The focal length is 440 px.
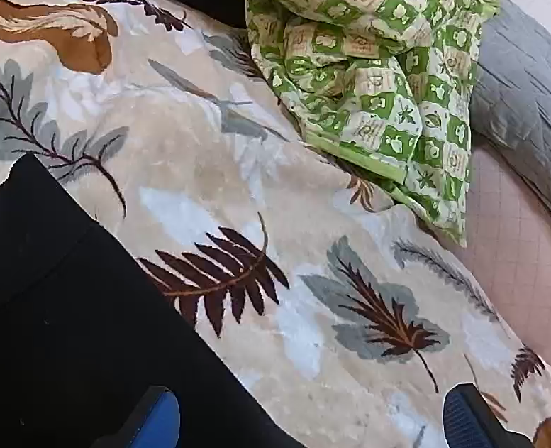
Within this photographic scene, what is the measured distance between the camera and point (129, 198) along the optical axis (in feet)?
0.773

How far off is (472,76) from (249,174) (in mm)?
405

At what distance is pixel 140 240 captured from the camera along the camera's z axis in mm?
240

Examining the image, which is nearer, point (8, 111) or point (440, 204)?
point (8, 111)

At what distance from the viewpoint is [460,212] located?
0.543 metres

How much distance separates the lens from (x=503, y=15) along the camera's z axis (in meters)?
0.650

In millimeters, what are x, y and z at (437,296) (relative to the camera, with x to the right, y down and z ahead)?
(178, 77, 451)

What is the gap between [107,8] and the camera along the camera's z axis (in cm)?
36.7

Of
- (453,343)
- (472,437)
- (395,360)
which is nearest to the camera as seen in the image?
(472,437)

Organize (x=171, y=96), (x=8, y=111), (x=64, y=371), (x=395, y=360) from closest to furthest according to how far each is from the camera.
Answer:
(x=64, y=371) → (x=8, y=111) → (x=171, y=96) → (x=395, y=360)

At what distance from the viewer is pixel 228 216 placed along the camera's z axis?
0.309 metres

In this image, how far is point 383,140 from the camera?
48.9 cm

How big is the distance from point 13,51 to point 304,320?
0.282 m

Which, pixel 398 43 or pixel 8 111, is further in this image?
pixel 398 43

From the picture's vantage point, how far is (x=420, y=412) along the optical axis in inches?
11.31

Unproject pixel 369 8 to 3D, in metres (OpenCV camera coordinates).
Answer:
(0.096, -0.236, 0.426)

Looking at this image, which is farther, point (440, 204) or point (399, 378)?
point (440, 204)

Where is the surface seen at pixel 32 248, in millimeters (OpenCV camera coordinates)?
(-105, 8, 167)

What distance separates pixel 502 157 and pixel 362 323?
1.382ft

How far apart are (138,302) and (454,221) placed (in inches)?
17.97

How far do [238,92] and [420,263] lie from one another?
0.281 metres

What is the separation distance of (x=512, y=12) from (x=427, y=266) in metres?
0.553

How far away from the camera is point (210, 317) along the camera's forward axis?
244mm
